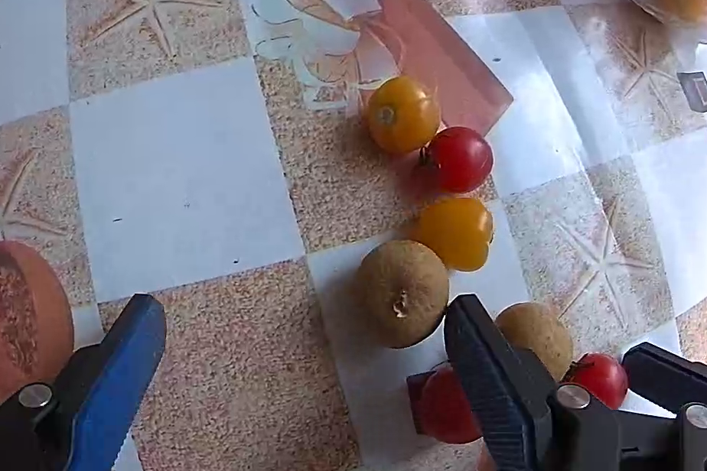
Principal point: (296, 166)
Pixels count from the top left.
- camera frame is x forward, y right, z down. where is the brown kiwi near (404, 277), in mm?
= (113, 25, 25)
